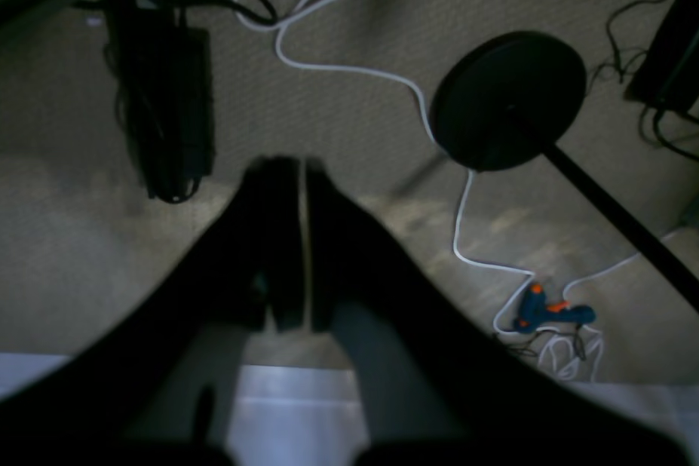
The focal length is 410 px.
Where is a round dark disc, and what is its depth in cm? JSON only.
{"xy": [521, 74], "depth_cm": 56.9}
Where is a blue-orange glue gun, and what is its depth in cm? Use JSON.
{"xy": [538, 314], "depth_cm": 94.1}
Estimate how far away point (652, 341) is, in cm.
106.9
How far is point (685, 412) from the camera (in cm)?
118.4
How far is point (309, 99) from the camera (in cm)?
60.7
